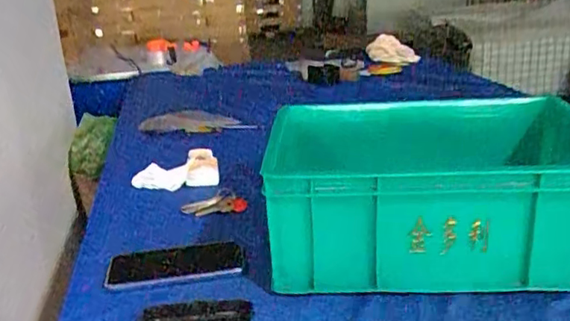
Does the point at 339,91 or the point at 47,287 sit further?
the point at 339,91

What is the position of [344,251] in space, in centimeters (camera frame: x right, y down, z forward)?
(6.6, 10.1, 62.5)

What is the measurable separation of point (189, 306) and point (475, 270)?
0.312m

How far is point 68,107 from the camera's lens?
5.866 ft

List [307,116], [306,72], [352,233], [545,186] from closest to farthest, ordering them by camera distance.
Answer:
[545,186] → [352,233] → [307,116] → [306,72]

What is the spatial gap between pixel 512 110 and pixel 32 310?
0.997 metres

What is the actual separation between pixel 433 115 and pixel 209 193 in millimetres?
376

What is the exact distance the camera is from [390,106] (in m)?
0.841

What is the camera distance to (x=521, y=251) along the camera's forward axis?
0.594 meters

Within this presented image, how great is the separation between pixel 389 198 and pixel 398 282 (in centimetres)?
12.3

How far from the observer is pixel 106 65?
235.7 centimetres

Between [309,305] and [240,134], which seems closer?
[309,305]

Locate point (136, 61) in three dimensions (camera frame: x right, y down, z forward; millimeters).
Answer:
(-581, -386, 2201)

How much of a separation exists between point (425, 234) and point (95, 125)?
1.303 meters

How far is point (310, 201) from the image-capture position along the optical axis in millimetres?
575

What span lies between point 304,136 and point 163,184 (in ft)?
0.836

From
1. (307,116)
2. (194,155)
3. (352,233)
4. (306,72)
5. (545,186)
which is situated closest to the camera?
(545,186)

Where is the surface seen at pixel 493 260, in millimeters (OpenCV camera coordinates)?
(223, 107, 603)

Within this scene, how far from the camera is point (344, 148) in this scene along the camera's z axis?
0.918 meters

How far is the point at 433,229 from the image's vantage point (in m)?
0.592

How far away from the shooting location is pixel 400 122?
862 millimetres

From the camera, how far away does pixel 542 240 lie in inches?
23.09

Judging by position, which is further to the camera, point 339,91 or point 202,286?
point 339,91
